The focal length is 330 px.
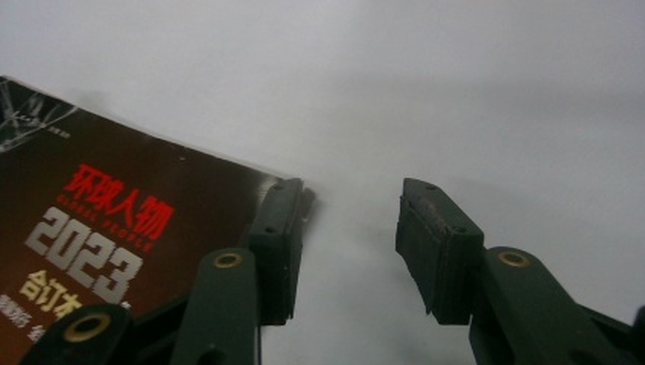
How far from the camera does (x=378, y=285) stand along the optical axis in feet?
0.40

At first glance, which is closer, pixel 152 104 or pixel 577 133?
pixel 577 133

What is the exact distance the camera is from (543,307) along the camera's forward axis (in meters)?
0.06

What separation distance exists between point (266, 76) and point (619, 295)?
0.575 feet

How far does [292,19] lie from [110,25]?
15.8cm

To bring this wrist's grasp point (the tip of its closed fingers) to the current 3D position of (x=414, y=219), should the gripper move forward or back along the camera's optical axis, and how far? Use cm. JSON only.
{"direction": "back", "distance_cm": 2.6}

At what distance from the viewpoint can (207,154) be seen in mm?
170

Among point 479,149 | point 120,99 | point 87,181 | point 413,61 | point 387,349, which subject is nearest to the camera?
point 387,349

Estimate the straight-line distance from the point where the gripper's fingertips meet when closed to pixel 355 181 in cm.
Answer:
3.1

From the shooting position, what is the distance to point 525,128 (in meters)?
0.13

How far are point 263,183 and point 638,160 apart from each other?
142 millimetres

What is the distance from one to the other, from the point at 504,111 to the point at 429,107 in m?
0.03

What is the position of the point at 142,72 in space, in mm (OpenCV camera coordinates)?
(-119, -73, 218)

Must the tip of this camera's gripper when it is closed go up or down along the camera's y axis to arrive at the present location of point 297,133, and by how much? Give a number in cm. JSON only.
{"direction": "up", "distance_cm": 3.1}

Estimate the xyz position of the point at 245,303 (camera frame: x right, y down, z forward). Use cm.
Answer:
(-1.3, 2.1, 5.7)

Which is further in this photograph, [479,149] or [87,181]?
[87,181]

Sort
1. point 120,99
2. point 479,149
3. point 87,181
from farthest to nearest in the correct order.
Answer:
point 120,99 > point 87,181 > point 479,149

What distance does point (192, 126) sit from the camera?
183 mm

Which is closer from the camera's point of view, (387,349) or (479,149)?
(387,349)

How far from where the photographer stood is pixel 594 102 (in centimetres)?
12.9

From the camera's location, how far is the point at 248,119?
174 millimetres

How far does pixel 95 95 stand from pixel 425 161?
21.8cm

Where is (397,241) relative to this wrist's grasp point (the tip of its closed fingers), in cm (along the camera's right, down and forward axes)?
(1.7, 1.3, 0.1)

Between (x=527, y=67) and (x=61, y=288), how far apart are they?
237mm

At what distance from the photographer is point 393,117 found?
0.15 m

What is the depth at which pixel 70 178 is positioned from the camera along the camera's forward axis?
0.616 feet

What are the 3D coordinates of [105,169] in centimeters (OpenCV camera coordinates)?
(-12.1, -0.8, 18.4)
